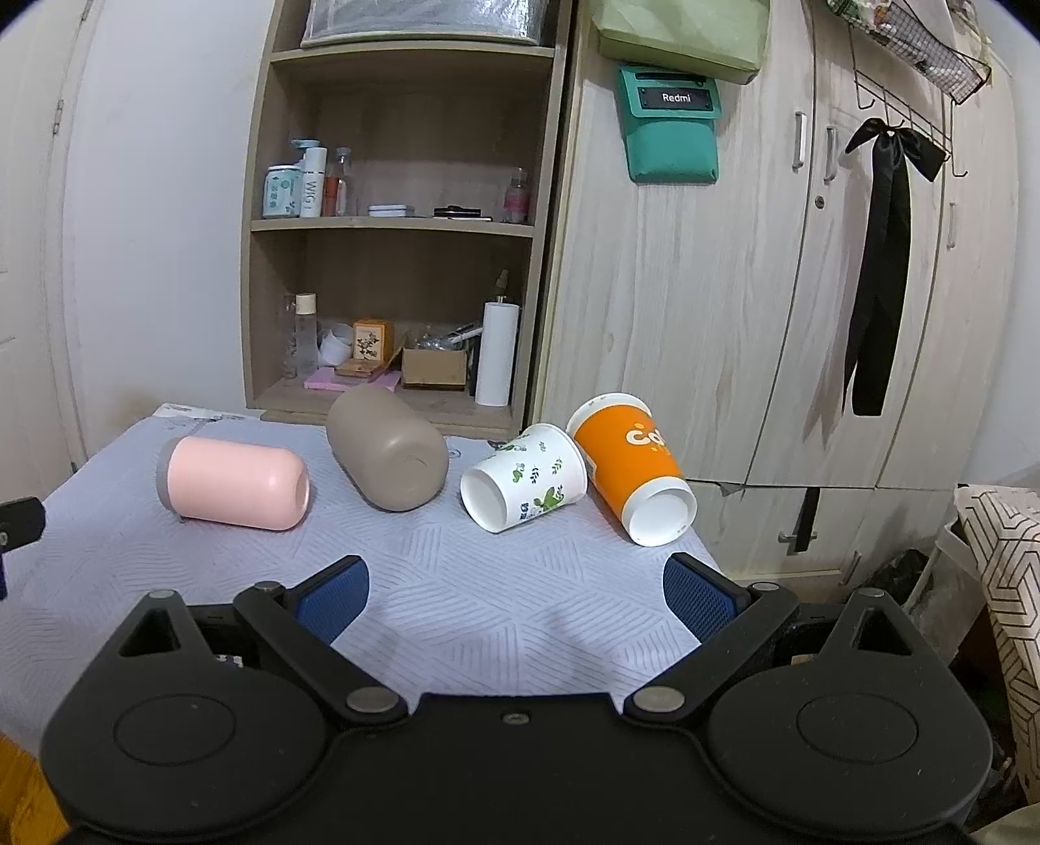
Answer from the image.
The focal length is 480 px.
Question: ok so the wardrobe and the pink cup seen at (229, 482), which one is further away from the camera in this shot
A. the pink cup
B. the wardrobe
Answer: B

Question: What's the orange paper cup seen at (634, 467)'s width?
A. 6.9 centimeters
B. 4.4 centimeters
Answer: A

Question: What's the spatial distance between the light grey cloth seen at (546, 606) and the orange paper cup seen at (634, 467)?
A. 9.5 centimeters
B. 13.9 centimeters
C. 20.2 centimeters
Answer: B

